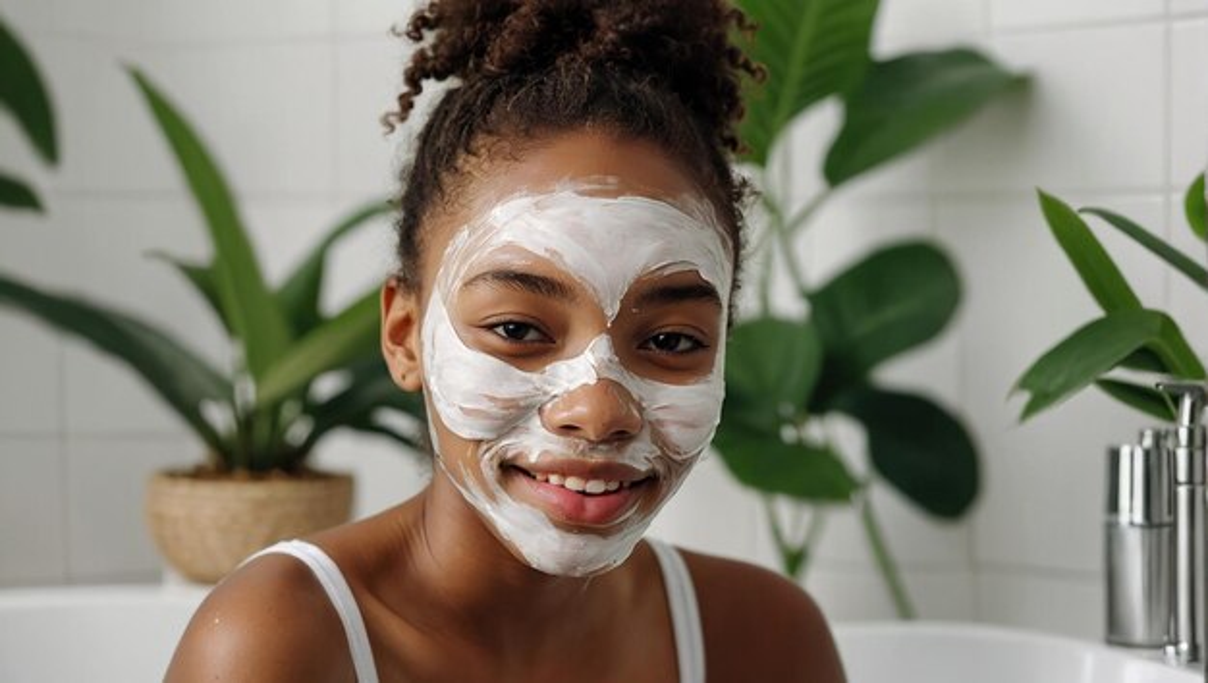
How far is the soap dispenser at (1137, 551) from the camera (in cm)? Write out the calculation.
Opposite edges: (1144, 429), (1143, 649)
Physical size ≈ 16.9 cm
Apparent size = √((1144 − 1143)² + (649 − 429)²) = 220 px
Focal length ≈ 1830 px
Distance = focal length × physical size / apparent size = 1830 × 16.9 / 220 = 140.6 cm
